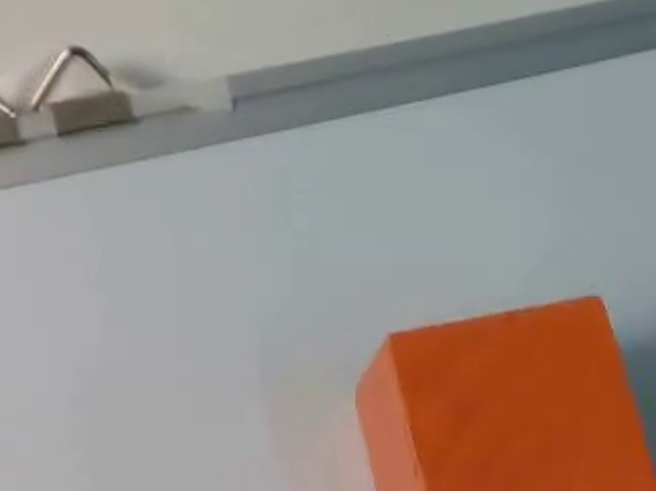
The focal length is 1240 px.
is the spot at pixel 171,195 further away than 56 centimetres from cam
Nope

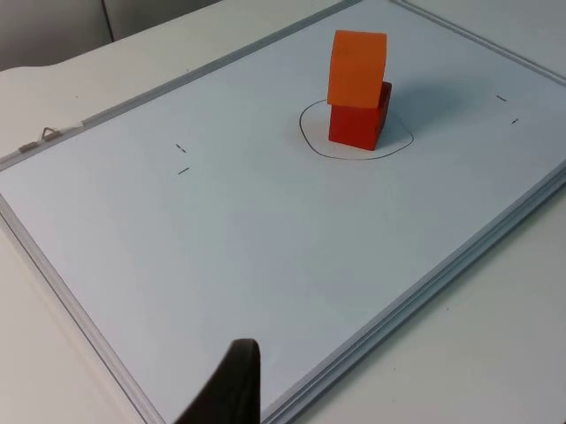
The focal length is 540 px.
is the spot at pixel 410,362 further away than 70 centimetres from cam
Nope

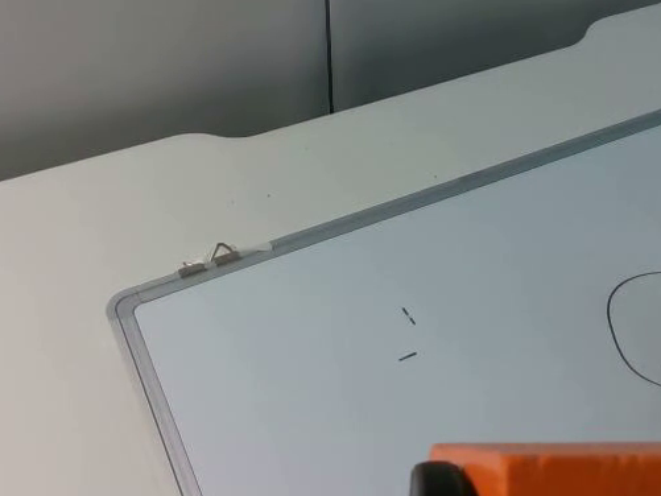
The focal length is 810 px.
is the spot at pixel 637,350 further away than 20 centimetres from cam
Yep

